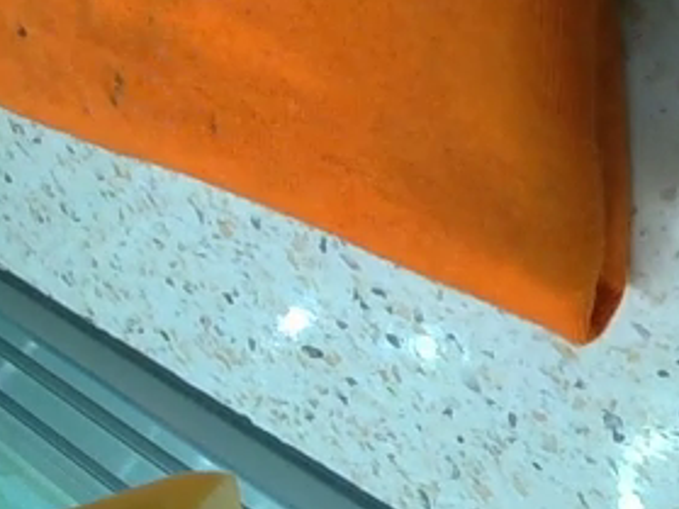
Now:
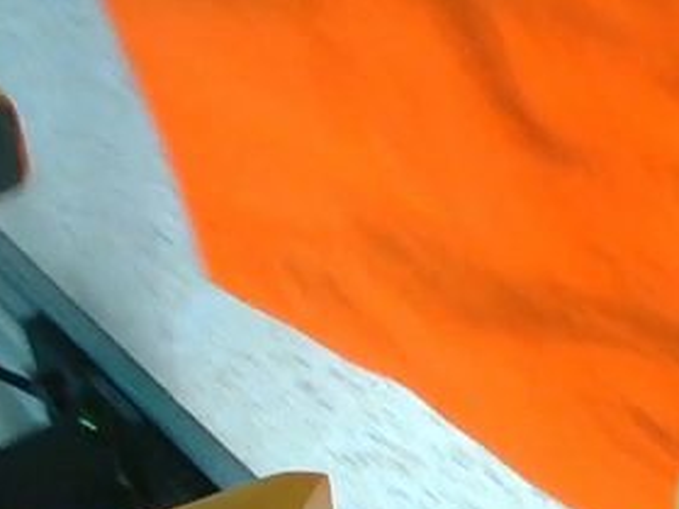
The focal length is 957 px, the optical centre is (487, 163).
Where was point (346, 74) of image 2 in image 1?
out of view
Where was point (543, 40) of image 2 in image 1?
out of view
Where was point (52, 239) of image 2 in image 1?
out of view
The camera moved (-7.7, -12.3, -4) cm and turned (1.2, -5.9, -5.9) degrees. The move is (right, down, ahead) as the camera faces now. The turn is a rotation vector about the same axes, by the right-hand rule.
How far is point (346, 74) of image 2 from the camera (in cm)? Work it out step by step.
Match in image 1: out of view, so can't triangulate
Estimated depth ~ 19.9 cm
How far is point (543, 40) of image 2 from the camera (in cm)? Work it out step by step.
Match in image 1: out of view, so can't triangulate
Estimated depth ~ 16.6 cm
